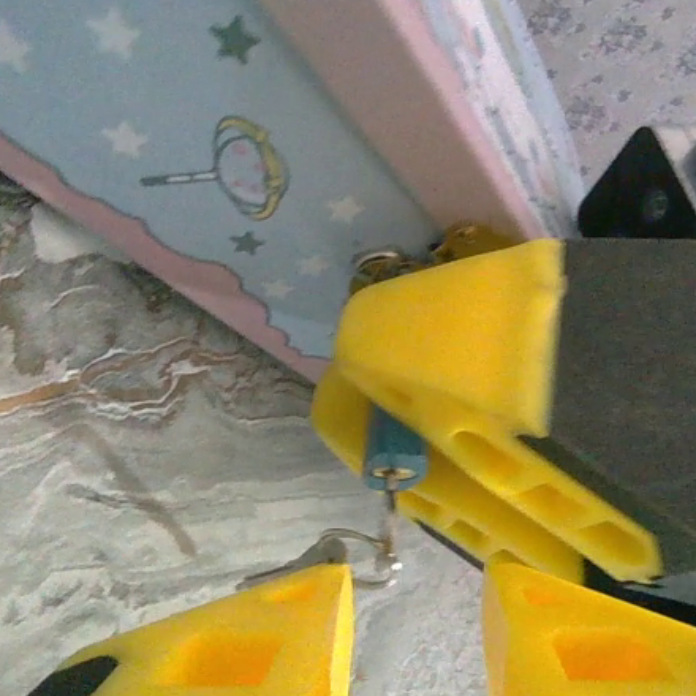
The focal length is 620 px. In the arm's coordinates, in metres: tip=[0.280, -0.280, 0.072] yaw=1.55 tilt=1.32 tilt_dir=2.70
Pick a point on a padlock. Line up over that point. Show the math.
Padlock: at (397, 446)
Going straight down, the gripper lands at: (165, 643)
Error right in the picture ≈ -0.001 m
Error up in the picture ≈ 0.026 m
Picture right, in the arm's axes = (cos(yaw), sin(yaw)) = (cos(1.55), sin(1.55)) = (0.021, 1.000)
Picture up, in the arm's axes = (-sin(yaw), cos(yaw)) = (-1.000, 0.021)
Move = error right × picture right + error up × picture up = -0.001 × (0.021, 1.000) + 0.026 × (-1.000, 0.021) = (-0.026, 0.000) m
Target = tip + move = (0.280, -0.280) + (-0.026, 0.000) = (0.254, -0.280) m
Distance to move = √((-0.026)² + 0.000²) = 0.026 m
Lined up before moving (within 0.02 m)? 0.026 ≥ 0.02, so no
